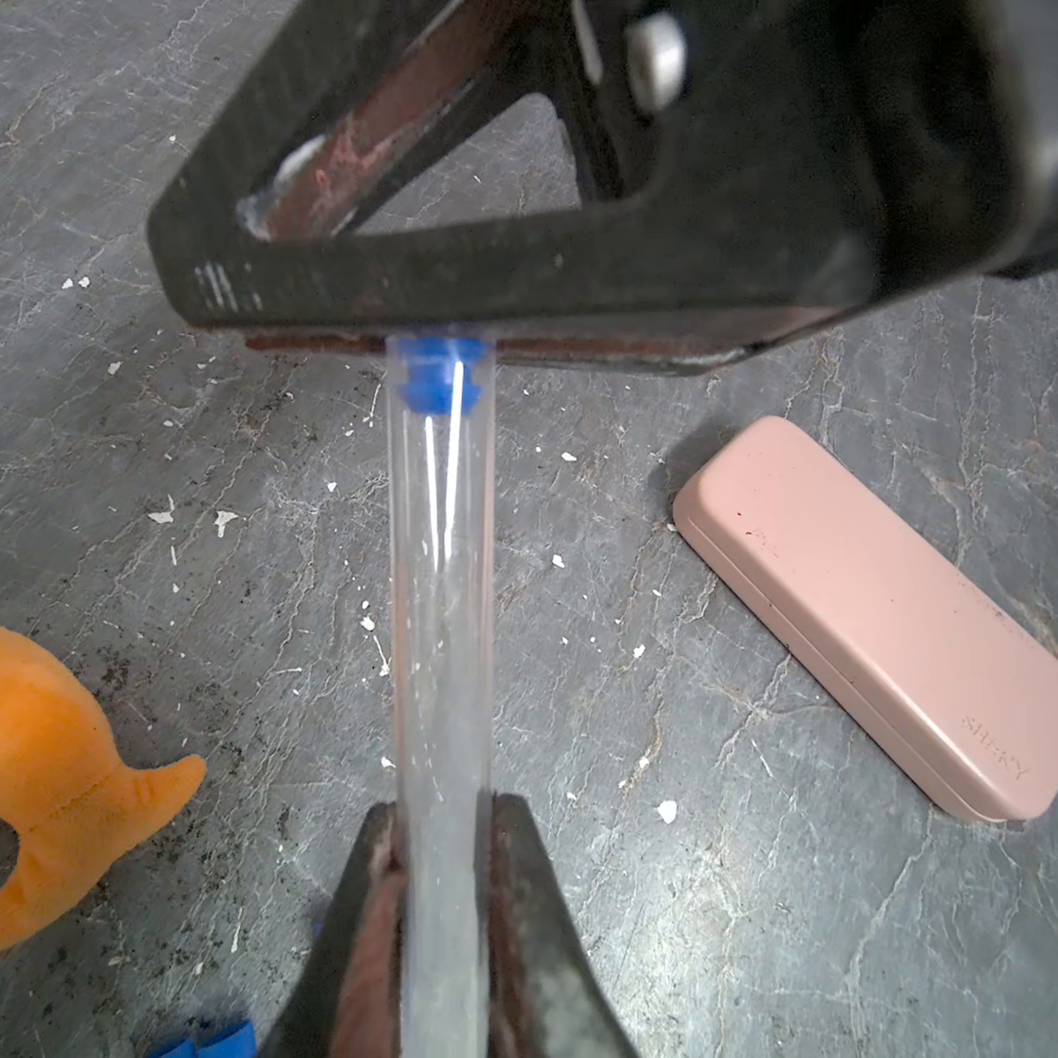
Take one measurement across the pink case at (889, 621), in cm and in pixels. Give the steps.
Physical size ≈ 7.2 cm
Endpoints: (826, 690), (946, 559)
Size in pixels = √((946 − 826)² + (690 − 559)²) = 178 px
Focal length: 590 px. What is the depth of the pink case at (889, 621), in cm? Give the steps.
Distance from the camera = focal length × physical size / size in pixels = 590 × 7.2 / 178 = 23.9 cm
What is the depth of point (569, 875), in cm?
20.8
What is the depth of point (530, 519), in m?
0.265
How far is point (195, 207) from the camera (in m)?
0.074
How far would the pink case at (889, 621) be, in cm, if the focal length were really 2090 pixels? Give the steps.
Distance from the camera = focal length × physical size / size in pixels = 2090 × 7.2 / 178 = 84.5 cm
